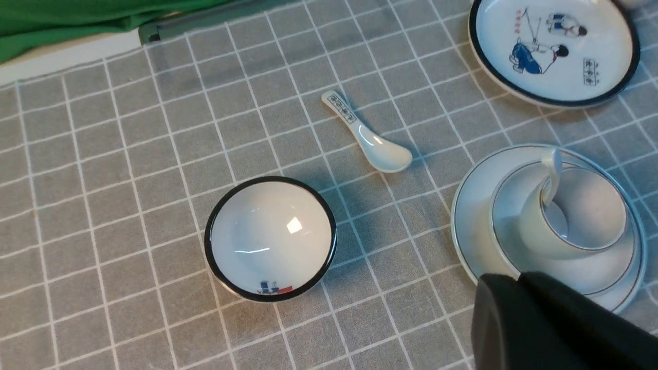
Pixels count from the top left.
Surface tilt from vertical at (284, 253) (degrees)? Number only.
71
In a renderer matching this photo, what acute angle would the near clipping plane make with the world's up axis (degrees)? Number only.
67
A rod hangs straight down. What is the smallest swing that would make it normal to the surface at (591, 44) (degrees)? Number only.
9
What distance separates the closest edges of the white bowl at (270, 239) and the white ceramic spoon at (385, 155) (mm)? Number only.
81
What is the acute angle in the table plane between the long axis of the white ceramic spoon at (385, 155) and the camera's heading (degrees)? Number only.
46
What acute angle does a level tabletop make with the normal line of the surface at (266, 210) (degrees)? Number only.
51
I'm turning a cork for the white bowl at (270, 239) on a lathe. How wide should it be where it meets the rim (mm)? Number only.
98
